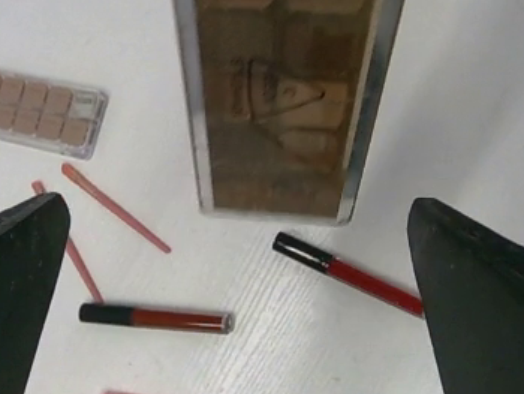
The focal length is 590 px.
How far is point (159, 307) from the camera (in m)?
0.39
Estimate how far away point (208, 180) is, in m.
0.18
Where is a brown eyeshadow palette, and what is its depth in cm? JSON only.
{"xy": [286, 41], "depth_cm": 13.5}
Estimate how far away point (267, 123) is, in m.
0.16
